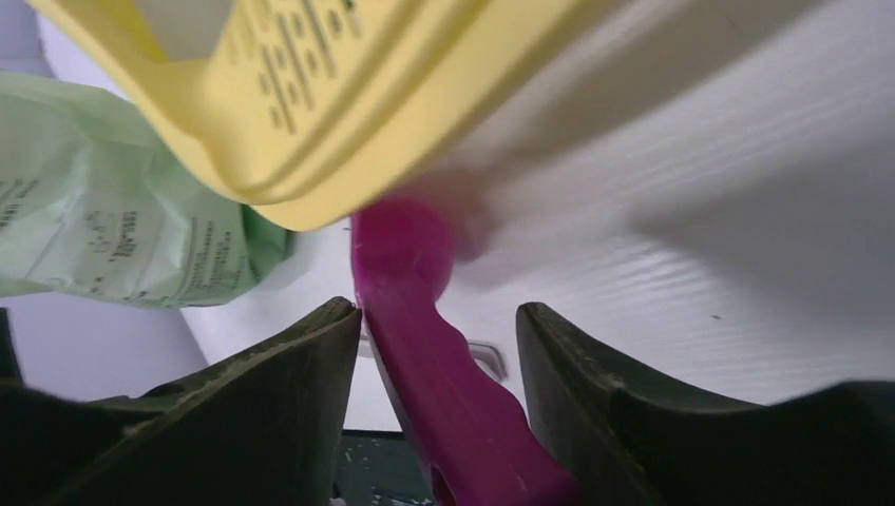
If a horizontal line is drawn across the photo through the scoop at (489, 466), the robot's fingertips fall above it.
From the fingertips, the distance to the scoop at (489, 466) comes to 7.0 cm.
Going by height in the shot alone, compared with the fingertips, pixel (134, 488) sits lower.
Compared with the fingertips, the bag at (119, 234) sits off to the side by 18.6 cm to the left.
